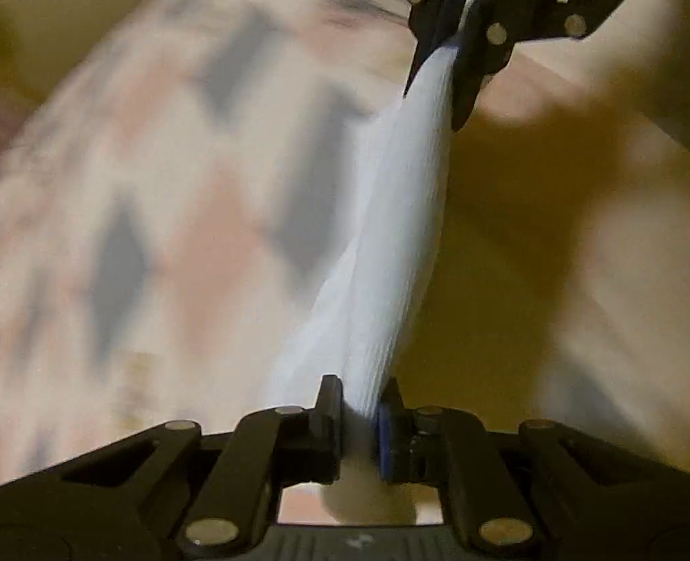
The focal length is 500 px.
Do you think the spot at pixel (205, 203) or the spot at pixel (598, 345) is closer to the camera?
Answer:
the spot at pixel (598, 345)
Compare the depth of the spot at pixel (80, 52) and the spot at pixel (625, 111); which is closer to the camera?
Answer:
the spot at pixel (625, 111)
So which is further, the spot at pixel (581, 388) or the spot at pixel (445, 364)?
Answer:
the spot at pixel (445, 364)
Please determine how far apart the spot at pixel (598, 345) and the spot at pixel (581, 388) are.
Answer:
0.02 m
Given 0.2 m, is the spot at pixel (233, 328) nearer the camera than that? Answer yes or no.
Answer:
no
